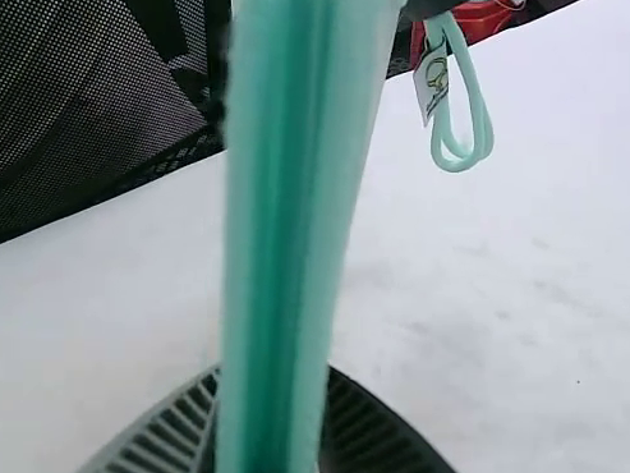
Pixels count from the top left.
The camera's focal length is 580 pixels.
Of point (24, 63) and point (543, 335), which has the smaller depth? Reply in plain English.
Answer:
Point (543, 335) is the nearer one.
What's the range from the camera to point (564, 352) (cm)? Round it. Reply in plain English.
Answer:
26 cm.
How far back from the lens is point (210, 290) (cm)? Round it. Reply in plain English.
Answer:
Somewhere near 33 cm.
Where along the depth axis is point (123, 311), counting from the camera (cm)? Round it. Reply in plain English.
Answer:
Its depth is about 33 cm.
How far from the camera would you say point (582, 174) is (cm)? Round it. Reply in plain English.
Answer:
35 cm from the camera.
